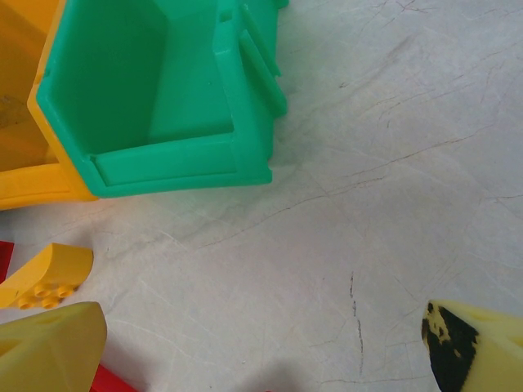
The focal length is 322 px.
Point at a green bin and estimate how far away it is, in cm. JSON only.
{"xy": [156, 90], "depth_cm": 25.2}
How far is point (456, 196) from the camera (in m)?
0.15
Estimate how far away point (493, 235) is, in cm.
13.9
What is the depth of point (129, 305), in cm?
20.8
